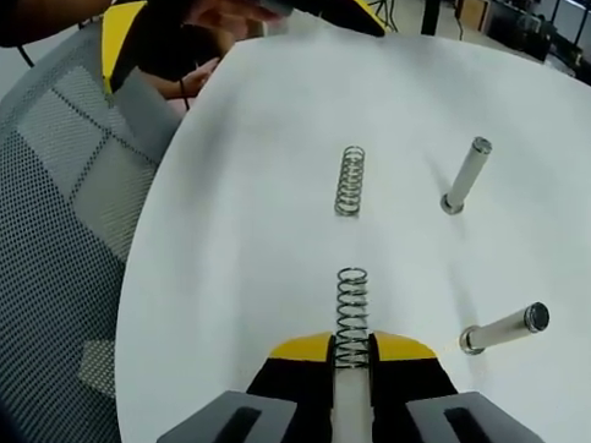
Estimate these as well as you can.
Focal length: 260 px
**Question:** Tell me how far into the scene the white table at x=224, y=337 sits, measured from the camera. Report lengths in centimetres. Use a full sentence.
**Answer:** From the viewpoint of this photo, the white table at x=224, y=337 is 12.7 cm away.

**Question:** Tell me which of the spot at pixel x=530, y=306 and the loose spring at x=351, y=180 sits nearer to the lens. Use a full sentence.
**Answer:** Checking the spot at pixel x=530, y=306 against the loose spring at x=351, y=180, the one with less depth is the spot at pixel x=530, y=306.

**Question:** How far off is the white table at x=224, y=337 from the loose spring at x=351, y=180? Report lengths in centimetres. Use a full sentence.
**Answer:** The segment joining the loose spring at x=351, y=180 and the white table at x=224, y=337 has a length of 12.4 cm.

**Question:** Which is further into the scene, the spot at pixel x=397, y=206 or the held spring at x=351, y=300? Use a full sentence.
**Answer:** Comparing how far the spot at pixel x=397, y=206 and the held spring at x=351, y=300 are from the camera, the farther is the spot at pixel x=397, y=206.

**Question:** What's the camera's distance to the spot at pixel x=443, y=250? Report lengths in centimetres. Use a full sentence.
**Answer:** Measured from the camera, the spot at pixel x=443, y=250 is 13.5 cm away.

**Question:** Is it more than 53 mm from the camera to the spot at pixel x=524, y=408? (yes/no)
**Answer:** yes

